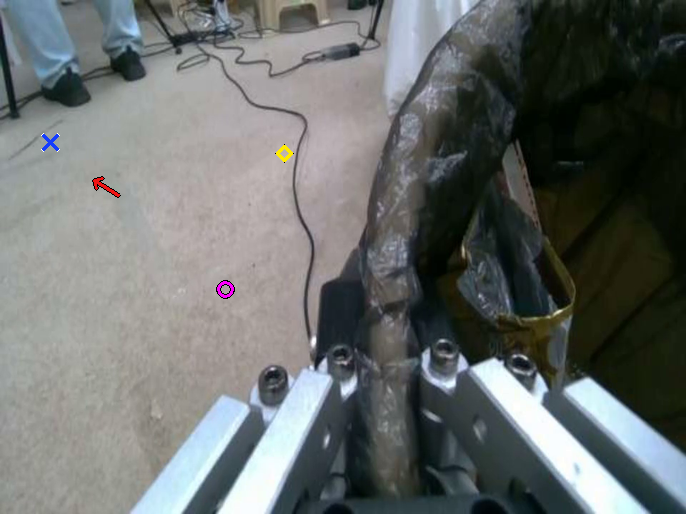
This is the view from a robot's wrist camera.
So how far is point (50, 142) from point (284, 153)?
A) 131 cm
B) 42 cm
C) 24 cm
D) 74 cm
D
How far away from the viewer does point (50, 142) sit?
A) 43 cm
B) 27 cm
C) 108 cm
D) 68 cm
C
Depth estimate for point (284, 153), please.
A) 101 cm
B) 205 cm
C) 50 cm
A
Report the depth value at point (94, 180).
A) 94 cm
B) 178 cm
A
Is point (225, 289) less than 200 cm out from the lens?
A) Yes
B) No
A
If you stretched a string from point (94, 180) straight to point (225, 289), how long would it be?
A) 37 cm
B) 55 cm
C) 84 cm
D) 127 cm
B
